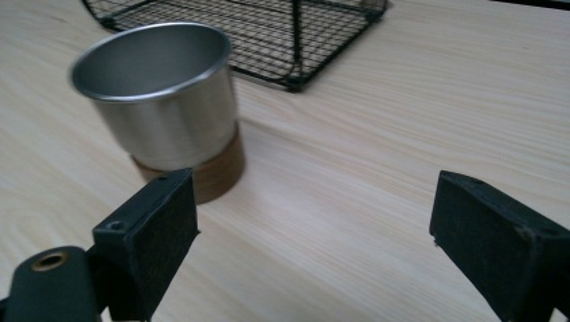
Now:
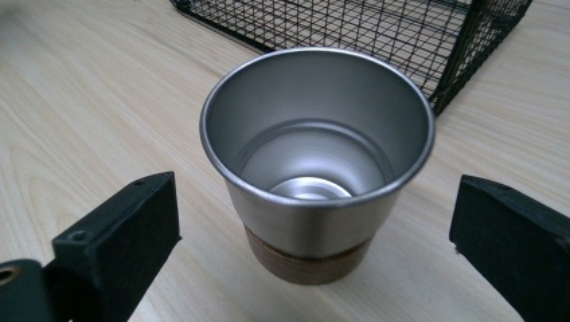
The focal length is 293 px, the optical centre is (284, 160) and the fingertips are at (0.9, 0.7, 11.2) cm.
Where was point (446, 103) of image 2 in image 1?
[313, 73]
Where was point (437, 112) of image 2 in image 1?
[303, 79]
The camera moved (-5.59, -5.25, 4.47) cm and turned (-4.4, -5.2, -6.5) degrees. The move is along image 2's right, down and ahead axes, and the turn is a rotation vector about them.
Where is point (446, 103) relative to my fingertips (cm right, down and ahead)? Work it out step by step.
Same point in image 1: (313, 73)
Lens distortion: small
Corrected for the turn = (313, 73) rotated by (4.4, 5.2, 6.5) degrees = (353, 52)
Shift in x = 353 - 446 = -93 px
Pixels from centre = 353 - 284 = 69 px
Depth = (focal length * move right - pixels from centre * move ahead) / shift = (293 * (-5.59) - 69 * 4.47) / (-93) = (-1637.87 - 308.43) / (-93) = -1946.3 / (-93) = 20.9 cm
Right of the camera = (x - centre x) * depth / focal length = (446 - 284) * 20.9 / 293 = 11.6 cm
Down from the camera = (y - centre y) * depth / focal length = (103 - 160) * 20.9 / 293 = -4.1 cm
Offset = (right, down, depth) - fingertips = (11.6, -4.1, 20.9) - (0.9, 0.7, 11.2) = (10.7, -4.8, 9.7) cm
Between the fingers? no
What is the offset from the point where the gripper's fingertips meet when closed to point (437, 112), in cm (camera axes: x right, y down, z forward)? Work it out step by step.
Same point in image 1: (303, 79)
Lens distortion: small
Corrected for the turn = (303, 79) rotated by (4.4, 5.2, 6.5) degrees = (341, 57)
Shift in x = 341 - 437 = -96 px
Pixels from centre = 341 - 284 = 57 px
Depth = (focal length * move right - pixels from centre * move ahead) / shift = (293 * (-5.59) - 57 * 4.47) / (-96) = (-1637.87 - 254.79) / (-96) = -1892.66 / (-96) = 19.7 cm
Right of the camera = (x - centre x) * depth / focal length = (437 - 284) * 19.7 / 293 = 10.3 cm
Down from the camera = (y - centre y) * depth / focal length = (112 - 160) * 19.7 / 293 = -3.2 cm
Offset = (right, down, depth) - fingertips = (10.3, -3.2, 19.7) - (0.9, 0.7, 11.2) = (9.4, -3.9, 8.5) cm
Between the fingers? no
